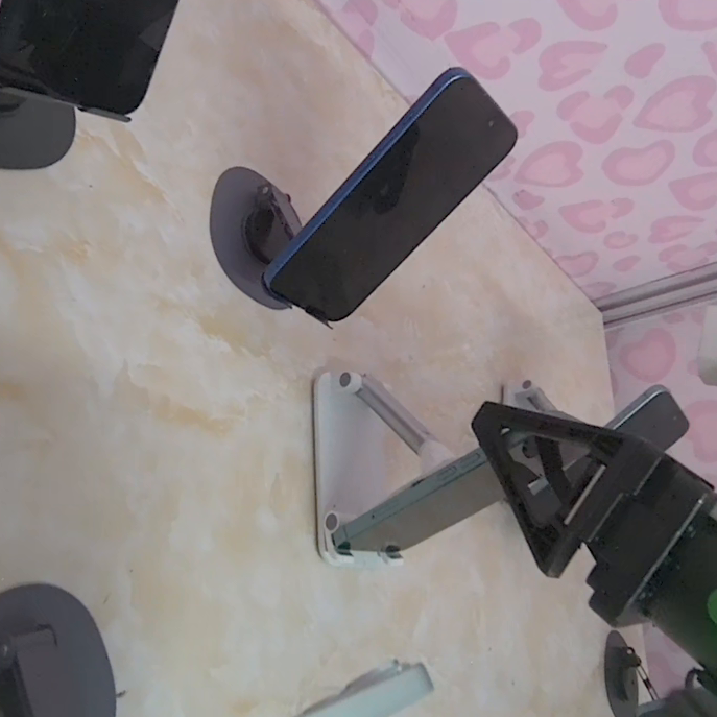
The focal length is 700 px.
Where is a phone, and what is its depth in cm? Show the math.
Pixel: (452, 139)
Opposite edges: (297, 306), (489, 97)
Size in the image = sqrt((489 - 297)^2 + (306 - 97)^2) = 284 px
Actual size ≈ 14.6 cm
Depth = focal length * actual size / size in the image = 700 * 14.6 / 284 = 36.0 cm
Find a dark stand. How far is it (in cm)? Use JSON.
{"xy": [0, 126], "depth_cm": 31.7}
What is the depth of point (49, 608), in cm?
28.2
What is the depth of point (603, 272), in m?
0.931
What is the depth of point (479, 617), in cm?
52.7
